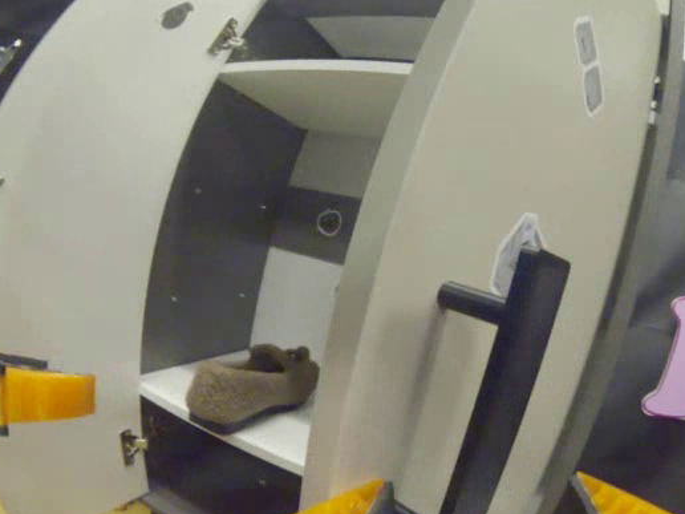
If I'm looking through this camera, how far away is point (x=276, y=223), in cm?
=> Estimated at 75.1 cm.
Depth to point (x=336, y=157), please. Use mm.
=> Its depth is about 720 mm.
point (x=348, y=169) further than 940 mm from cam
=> No
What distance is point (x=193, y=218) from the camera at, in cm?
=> That's 55.7 cm.
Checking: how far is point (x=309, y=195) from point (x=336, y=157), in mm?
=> Somewhere around 86 mm.
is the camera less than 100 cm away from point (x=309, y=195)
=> Yes
